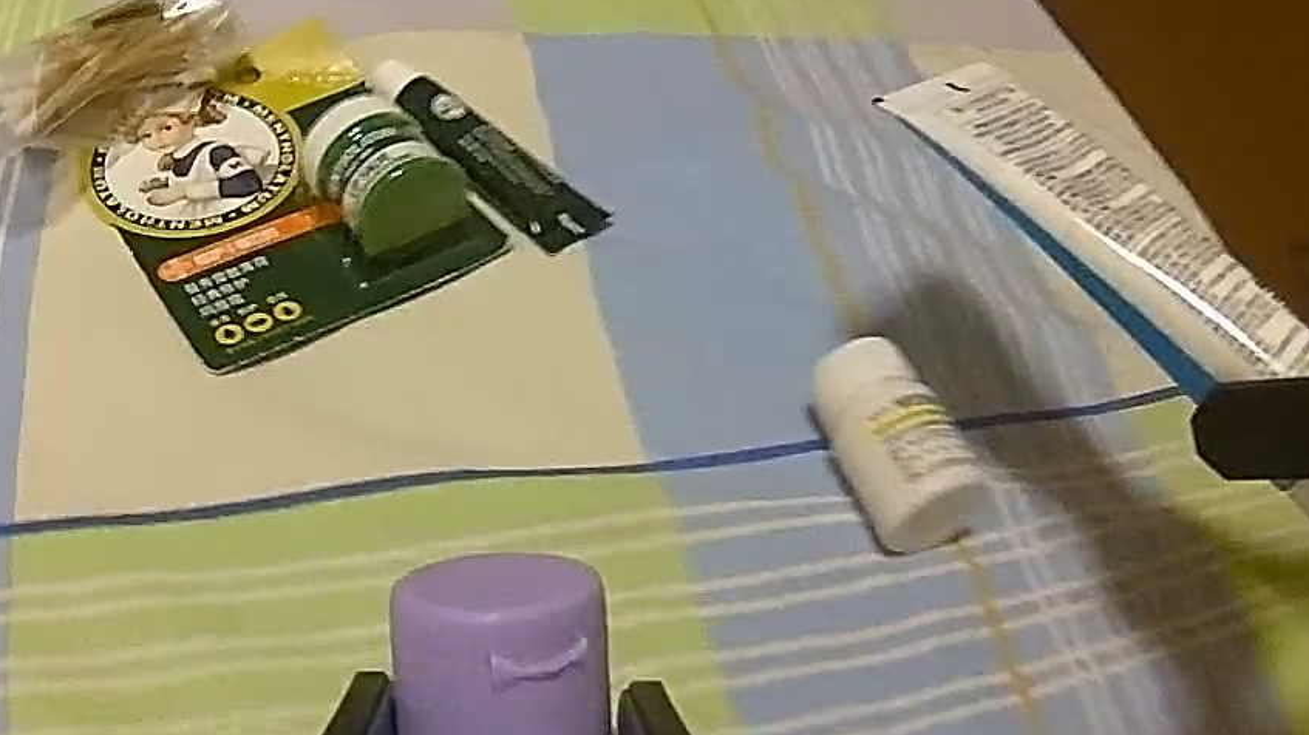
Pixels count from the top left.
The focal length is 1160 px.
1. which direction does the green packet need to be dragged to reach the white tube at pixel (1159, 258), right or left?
right
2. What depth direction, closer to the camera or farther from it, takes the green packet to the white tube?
closer
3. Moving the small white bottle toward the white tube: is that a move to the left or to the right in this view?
right
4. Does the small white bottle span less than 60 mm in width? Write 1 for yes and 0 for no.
1
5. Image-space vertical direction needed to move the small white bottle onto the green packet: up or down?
up
